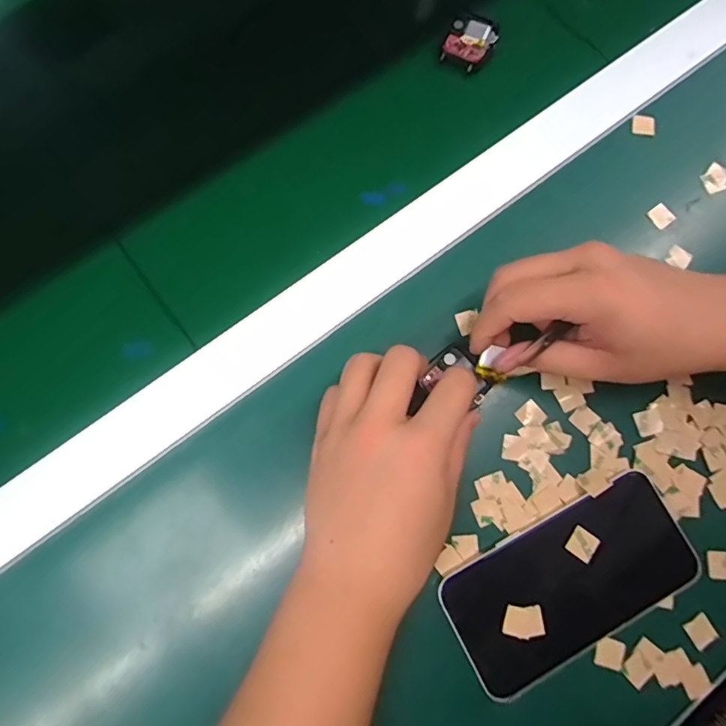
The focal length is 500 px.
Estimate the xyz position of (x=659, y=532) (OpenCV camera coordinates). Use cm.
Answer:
(17.9, 10.2, 30.1)

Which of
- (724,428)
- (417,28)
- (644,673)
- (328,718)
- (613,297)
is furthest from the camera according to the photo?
(417,28)

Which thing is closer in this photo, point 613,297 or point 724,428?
point 613,297

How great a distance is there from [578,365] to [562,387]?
38 mm

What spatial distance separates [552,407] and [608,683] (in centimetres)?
16.3

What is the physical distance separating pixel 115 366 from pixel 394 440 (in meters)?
0.192

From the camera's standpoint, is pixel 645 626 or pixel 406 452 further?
pixel 645 626

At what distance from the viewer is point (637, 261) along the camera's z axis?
0.266 meters

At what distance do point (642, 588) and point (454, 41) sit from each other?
0.391 metres

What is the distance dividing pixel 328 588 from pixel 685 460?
0.767 feet

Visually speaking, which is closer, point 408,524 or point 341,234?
point 408,524

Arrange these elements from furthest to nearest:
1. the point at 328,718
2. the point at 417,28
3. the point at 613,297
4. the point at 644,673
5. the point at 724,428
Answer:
the point at 417,28 > the point at 724,428 > the point at 644,673 > the point at 613,297 > the point at 328,718

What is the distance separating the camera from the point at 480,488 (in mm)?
303

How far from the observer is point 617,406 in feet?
1.046

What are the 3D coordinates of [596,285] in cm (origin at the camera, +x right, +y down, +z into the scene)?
(11.7, -3.9, 25.0)

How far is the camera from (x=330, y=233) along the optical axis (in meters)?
0.342

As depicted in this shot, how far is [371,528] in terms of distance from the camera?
24.0 centimetres

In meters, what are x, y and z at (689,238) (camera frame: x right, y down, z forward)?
(0.226, -0.086, 0.346)

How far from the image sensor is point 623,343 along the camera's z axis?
0.262 m

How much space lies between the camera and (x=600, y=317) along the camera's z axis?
255 millimetres

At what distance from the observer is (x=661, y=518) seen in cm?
30.1

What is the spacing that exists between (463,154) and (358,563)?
29.2 centimetres

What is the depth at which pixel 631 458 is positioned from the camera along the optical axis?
31.1cm
